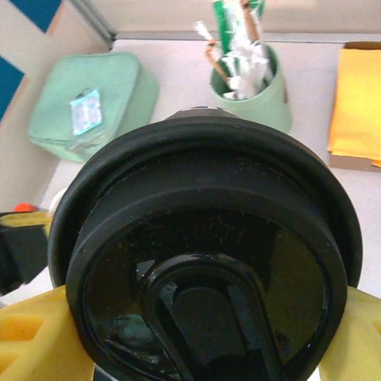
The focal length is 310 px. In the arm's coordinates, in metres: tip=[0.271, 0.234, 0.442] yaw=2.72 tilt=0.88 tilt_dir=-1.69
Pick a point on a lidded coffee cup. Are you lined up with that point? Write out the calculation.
Lidded coffee cup: at (206, 214)
Where the gripper would land if lowered vertically: (207, 301)
Error right in the picture ≈ 0.011 m
Error up in the picture ≈ 0.018 m
Picture right, in the arm's axes = (cos(yaw), sin(yaw)) = (cos(2.72), sin(2.72)) = (-0.912, 0.409)
Picture up, in the arm's axes = (-sin(yaw), cos(yaw)) = (-0.409, -0.912)
Move = error right × picture right + error up × picture up = 0.011 × (-0.912, 0.409) + 0.018 × (-0.409, -0.912) = (-0.017, -0.012) m
New position = tip + move = (0.271, 0.234) + (-0.017, -0.012) = (0.254, 0.222) m
Distance to move = √((-0.017)² + (-0.012)²) = 0.021 m
Lined up (within 0.02 m)? 0.021 ≥ 0.02, so no
